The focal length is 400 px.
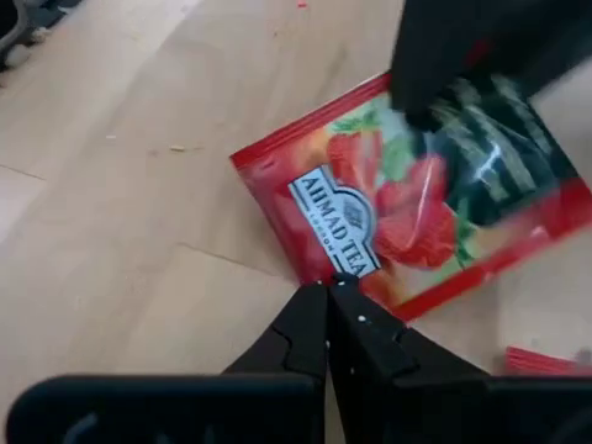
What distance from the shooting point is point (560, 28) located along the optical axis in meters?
0.10

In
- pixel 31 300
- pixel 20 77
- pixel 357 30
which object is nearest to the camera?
pixel 31 300

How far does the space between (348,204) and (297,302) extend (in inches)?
1.11

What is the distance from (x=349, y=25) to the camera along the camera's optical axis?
15.2 centimetres

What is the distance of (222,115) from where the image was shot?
119 mm

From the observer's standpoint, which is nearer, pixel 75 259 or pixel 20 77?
pixel 75 259

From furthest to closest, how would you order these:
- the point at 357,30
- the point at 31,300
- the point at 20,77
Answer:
the point at 357,30 → the point at 20,77 → the point at 31,300

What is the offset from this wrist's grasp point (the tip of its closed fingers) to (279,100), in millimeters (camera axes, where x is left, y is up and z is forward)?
(13, 58, 18)

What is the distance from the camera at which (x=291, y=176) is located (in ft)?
0.33

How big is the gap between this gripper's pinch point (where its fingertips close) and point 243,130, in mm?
53

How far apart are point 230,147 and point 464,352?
0.08 meters

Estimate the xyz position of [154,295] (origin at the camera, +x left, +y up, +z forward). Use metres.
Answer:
(0.032, -0.017, 0.090)

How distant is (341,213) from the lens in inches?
3.93

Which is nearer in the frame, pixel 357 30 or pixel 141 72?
pixel 141 72

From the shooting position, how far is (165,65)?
0.414 ft

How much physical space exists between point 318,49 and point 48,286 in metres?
0.11

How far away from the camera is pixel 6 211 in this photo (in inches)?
3.70

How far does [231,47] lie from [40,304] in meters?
0.10

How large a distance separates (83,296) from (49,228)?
20mm

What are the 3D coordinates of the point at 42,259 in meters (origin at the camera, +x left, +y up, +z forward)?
(0.058, -0.009, 0.090)

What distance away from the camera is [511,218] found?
0.10 meters

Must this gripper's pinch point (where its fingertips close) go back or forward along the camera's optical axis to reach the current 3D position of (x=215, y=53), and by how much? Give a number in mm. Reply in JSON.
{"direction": "forward", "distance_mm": 24}

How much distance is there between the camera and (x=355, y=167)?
3.99 inches

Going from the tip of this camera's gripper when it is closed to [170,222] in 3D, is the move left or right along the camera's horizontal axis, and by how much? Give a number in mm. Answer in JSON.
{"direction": "left", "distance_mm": 39}

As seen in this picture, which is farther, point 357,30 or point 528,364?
point 357,30

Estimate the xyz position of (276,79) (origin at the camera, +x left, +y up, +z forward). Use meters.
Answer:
(0.006, 0.047, 0.132)
